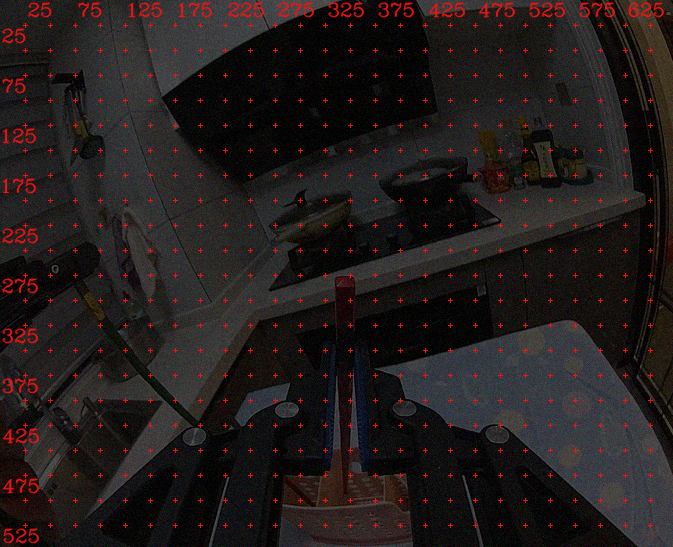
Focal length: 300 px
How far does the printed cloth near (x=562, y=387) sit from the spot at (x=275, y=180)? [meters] Roughly 1.290 m
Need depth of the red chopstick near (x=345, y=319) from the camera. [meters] Roughly 0.107 m
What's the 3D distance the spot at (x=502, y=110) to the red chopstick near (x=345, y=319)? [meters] Roughly 1.371 m
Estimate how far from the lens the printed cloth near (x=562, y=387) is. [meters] Roughly 0.320 m
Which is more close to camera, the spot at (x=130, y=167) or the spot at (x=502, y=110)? The spot at (x=130, y=167)
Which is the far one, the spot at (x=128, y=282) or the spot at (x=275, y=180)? The spot at (x=275, y=180)
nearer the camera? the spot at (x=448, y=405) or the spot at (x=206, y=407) The spot at (x=448, y=405)
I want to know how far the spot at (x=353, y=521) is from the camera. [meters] Roughly 0.204 m
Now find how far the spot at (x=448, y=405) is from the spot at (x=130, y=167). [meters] Roughly 1.054 m
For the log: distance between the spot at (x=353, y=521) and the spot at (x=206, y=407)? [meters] Roughly 0.482 m
